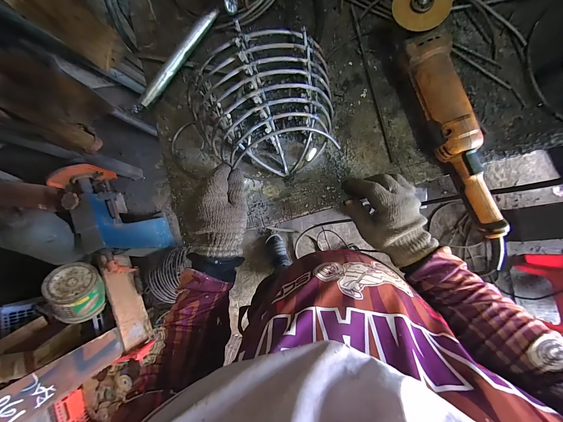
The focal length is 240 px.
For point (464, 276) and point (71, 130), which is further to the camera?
point (71, 130)

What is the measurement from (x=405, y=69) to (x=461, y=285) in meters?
0.326

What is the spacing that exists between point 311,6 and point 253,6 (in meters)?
0.105

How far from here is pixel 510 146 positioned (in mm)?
393

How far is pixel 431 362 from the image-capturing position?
20.5 centimetres

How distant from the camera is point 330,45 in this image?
0.439 m

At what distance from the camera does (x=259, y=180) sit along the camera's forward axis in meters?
0.423

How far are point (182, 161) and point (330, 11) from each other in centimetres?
38.3

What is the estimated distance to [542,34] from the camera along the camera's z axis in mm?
416

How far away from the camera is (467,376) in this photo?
185mm

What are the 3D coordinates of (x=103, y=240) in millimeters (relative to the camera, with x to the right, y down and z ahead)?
(-710, 118, 964)

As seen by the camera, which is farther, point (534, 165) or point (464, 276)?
point (534, 165)

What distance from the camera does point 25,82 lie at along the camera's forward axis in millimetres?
654

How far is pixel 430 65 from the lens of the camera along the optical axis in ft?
1.168

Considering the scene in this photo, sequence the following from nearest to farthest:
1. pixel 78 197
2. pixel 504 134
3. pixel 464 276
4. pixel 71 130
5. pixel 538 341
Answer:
pixel 538 341, pixel 464 276, pixel 504 134, pixel 71 130, pixel 78 197

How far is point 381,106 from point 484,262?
1.228 m

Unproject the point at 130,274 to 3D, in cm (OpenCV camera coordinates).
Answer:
(-74.3, 31.5, 119.3)

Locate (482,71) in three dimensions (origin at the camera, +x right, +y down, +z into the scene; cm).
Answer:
(34.1, -23.6, 41.0)

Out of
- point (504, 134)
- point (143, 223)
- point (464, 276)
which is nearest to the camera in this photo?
point (464, 276)

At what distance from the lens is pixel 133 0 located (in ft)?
1.527

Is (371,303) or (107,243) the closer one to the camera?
(371,303)

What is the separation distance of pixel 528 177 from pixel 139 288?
6.635 feet

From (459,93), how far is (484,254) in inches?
47.05
